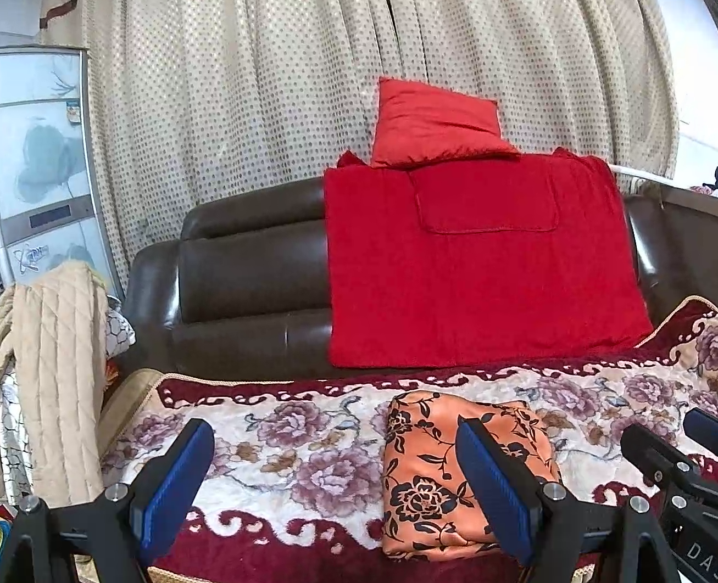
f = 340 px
Find the depth of point 508,79. Answer in a sentence.
It's about 876 millimeters away.
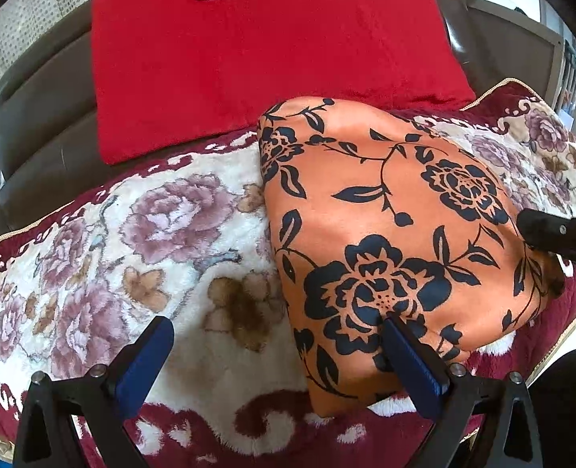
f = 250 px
Find the depth of point 210,61. Answer in a sentence.
It's about 333 millimeters away.
